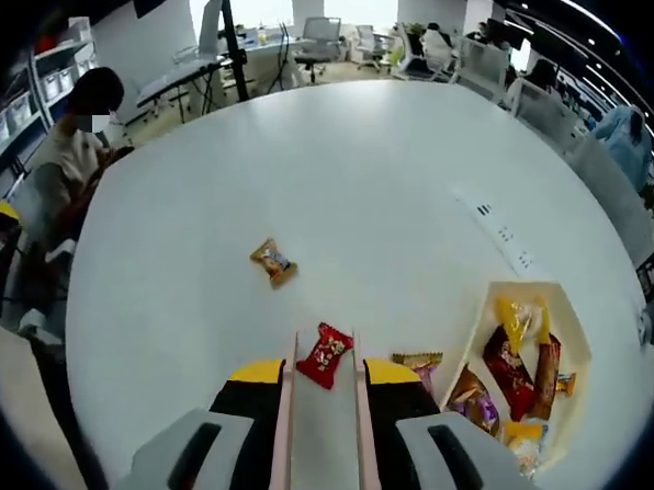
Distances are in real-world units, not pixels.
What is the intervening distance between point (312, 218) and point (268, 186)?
0.075 metres

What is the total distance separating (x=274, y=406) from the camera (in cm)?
6.1

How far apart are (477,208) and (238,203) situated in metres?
0.291

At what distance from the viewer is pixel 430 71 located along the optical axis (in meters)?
1.570

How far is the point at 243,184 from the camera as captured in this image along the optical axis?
0.268 meters

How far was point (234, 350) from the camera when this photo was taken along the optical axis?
0.528 feet

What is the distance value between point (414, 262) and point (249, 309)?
15.2cm

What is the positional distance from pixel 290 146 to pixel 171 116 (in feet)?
11.023

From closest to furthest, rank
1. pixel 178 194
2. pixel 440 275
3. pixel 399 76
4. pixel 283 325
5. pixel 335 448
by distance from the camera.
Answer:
pixel 335 448, pixel 283 325, pixel 440 275, pixel 178 194, pixel 399 76

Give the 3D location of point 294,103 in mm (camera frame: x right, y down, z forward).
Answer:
(-66, -293, 412)

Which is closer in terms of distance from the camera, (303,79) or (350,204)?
(350,204)

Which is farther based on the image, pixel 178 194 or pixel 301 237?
pixel 178 194

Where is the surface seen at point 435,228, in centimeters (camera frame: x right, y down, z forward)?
(11.4, -1.8, 22.7)

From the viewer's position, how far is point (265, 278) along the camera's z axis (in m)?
0.197

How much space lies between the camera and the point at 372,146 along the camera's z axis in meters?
0.312

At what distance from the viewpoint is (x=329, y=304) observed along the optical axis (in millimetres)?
184

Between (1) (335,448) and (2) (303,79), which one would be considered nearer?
(1) (335,448)

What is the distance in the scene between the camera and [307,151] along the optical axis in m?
0.302

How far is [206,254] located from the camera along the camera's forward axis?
0.693ft

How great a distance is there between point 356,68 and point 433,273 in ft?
14.040

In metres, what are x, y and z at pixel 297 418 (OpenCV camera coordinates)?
(-0.021, 0.125, 0.133)

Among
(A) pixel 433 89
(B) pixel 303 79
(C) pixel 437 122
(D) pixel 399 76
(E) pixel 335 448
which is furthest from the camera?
(D) pixel 399 76

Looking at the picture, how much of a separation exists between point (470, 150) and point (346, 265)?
12.62 inches
